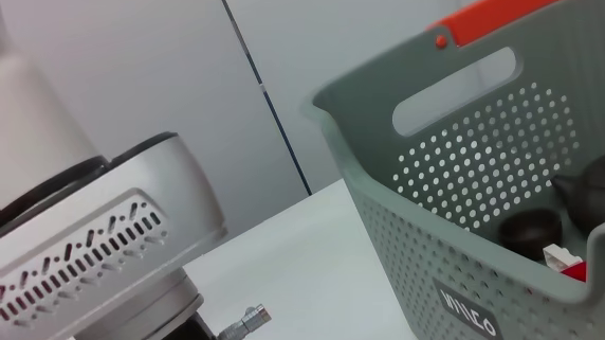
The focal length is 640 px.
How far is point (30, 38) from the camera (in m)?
0.74
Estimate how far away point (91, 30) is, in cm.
76.5
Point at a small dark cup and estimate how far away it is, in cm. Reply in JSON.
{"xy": [529, 233], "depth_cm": 50.5}
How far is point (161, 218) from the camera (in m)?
0.25
